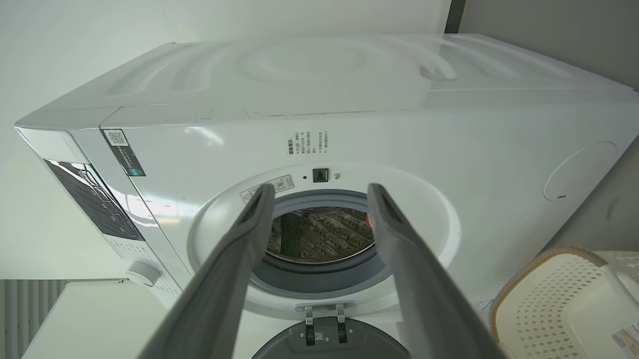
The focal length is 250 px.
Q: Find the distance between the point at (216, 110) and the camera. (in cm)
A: Approximately 28.4 centimetres.
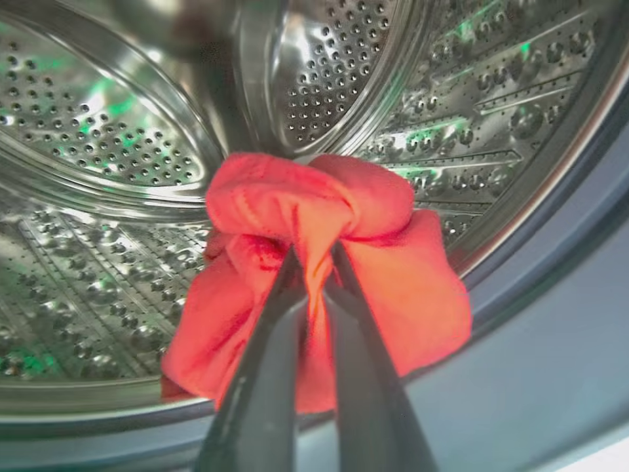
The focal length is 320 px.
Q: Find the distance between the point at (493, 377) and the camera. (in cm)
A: Approximately 15.9 centimetres.
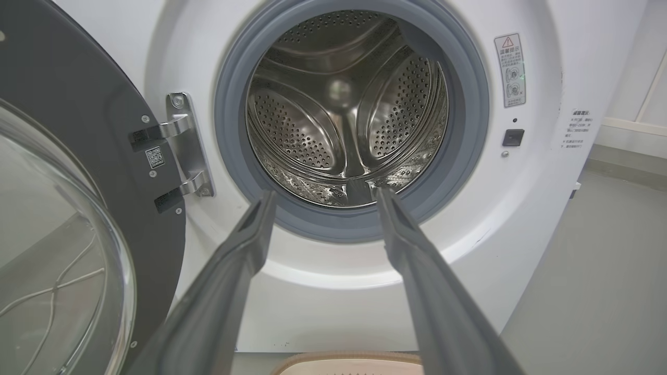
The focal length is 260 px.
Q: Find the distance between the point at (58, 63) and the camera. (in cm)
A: Approximately 19.1 centimetres.
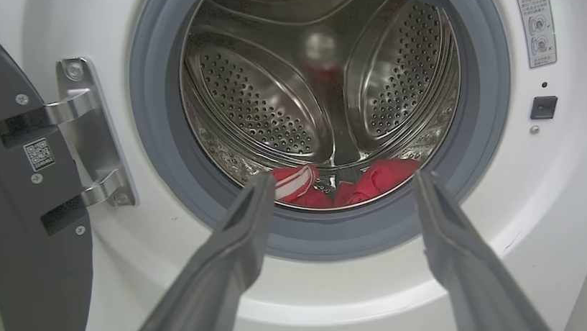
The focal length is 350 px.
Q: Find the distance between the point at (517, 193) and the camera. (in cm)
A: Approximately 35.3 centimetres.
